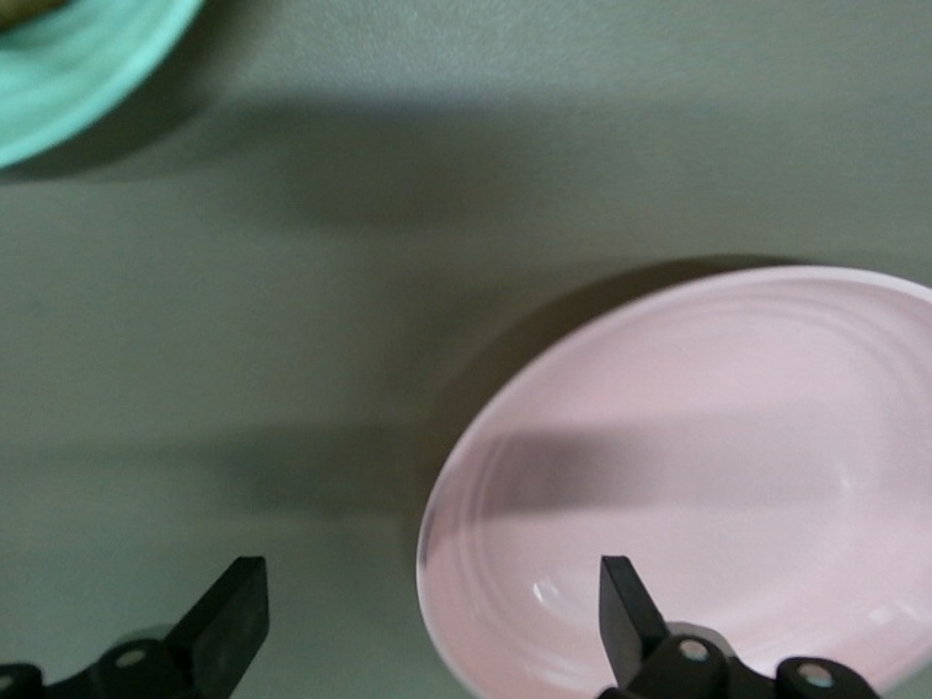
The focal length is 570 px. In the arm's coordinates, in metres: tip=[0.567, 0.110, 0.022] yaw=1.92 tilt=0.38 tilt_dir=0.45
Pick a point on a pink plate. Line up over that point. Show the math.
Pink plate: at (725, 433)
Spot straight below the gripper: (435, 537)
Gap right in the image ≈ 0.097 m
Gap up in the image ≈ 0.021 m
Image right, in the arm's axes = (cos(yaw), sin(yaw)) = (cos(1.92), sin(1.92)) = (-0.342, 0.940)
Image up, in the arm's axes = (-sin(yaw), cos(yaw)) = (-0.940, -0.342)
Move = gap right · image right + gap up · image up = 0.097 · (-0.342, 0.940) + 0.021 · (-0.940, -0.342) = (-0.053, 0.084) m
Goal = tip + move = (0.567, 0.110) + (-0.053, 0.084) = (0.514, 0.194) m
Length of the move = √((-0.053)² + 0.084²) = 0.099 m
Lined up to begin with (within 0.02 m)? 0.099 ≥ 0.02, so no
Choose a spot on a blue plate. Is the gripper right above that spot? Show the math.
Blue plate: at (73, 61)
Spot straight below the gripper: (435, 537)
Gap right in the image ≈ -0.079 m
Gap up in the image ≈ 0.133 m
Image right, in the arm's axes = (cos(yaw), sin(yaw)) = (cos(1.92), sin(1.92)) = (-0.342, 0.940)
Image up, in the arm's axes = (-sin(yaw), cos(yaw)) = (-0.940, -0.342)
Move = gap right · image right + gap up · image up = -0.079 · (-0.342, 0.940) + 0.133 · (-0.940, -0.342) = (-0.098, -0.120) m
Goal = tip + move = (0.567, 0.110) + (-0.098, -0.120) = (0.469, -0.010) m
Length of the move = √((-0.098)² + (-0.120)²) = 0.155 m
Lined up (within 0.02 m)? 0.155 ≥ 0.02, so no
